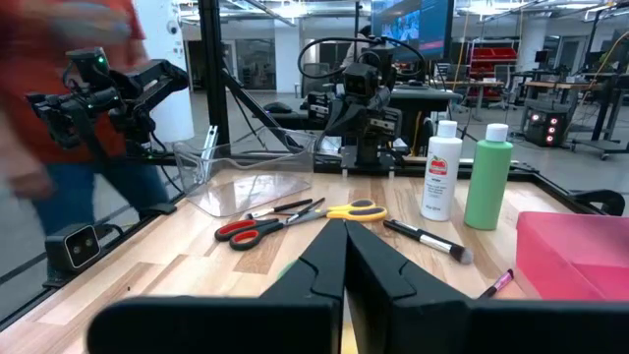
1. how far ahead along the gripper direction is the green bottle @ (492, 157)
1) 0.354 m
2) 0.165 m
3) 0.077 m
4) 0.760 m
1)
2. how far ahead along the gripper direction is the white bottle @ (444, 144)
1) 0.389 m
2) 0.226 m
1)
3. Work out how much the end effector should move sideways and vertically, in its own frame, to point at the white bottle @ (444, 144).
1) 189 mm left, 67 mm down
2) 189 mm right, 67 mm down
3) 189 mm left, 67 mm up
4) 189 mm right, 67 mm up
2)
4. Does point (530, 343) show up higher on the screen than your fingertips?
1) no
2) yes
1)
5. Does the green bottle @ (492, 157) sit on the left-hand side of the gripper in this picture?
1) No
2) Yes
1)
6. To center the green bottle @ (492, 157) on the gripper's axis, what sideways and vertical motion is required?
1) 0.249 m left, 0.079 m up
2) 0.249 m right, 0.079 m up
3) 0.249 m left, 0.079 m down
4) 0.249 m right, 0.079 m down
4)
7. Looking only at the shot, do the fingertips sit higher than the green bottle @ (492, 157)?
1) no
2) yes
1)
